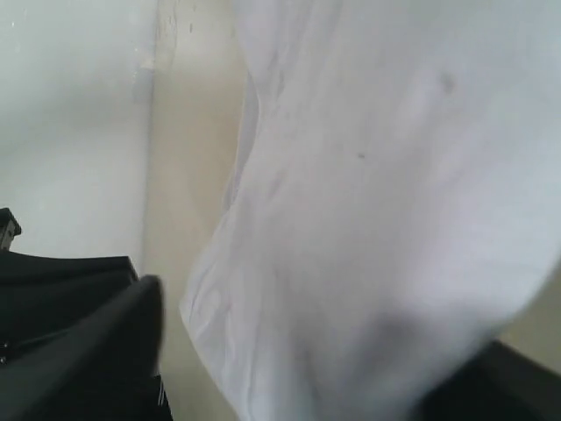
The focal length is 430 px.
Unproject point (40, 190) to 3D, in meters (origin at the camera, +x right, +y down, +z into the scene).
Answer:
(-0.369, -0.003, 0.676)

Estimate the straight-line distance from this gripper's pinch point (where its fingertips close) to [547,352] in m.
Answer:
0.082

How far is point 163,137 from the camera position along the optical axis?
62.3 centimetres

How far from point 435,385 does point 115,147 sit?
2.237ft

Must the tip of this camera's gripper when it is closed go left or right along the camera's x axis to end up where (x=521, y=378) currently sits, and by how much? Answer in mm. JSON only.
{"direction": "right", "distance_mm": 41}

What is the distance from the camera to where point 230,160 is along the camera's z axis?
372mm

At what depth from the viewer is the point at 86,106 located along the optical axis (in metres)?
0.659

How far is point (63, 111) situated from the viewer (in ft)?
2.128

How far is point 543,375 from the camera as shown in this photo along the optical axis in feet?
0.243

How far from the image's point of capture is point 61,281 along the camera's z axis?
0.201 m

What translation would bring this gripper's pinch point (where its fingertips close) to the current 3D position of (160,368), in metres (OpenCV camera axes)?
(-0.174, 0.229, 0.525)

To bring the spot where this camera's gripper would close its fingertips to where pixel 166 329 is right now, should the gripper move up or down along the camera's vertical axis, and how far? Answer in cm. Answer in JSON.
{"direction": "down", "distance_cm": 15.9}

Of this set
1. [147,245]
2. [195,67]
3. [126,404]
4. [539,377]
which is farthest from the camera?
[147,245]

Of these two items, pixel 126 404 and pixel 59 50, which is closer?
pixel 126 404

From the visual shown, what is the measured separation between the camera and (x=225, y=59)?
38.6 cm

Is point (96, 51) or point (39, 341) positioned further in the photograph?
point (96, 51)

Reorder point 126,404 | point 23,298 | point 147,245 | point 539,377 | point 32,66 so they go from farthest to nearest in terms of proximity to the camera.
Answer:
1. point 147,245
2. point 32,66
3. point 23,298
4. point 126,404
5. point 539,377

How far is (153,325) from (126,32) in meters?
0.637

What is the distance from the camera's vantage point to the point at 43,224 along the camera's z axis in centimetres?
69.6

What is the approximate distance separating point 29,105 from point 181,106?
261 millimetres

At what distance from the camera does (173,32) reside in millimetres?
561

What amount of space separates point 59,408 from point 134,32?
67.8 cm

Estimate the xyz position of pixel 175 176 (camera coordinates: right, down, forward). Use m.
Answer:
(-0.133, -0.021, 0.557)

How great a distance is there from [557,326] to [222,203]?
29.7 cm

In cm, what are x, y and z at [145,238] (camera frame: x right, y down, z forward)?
(-23.2, 7.9, 75.5)

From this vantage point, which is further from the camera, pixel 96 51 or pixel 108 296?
pixel 96 51
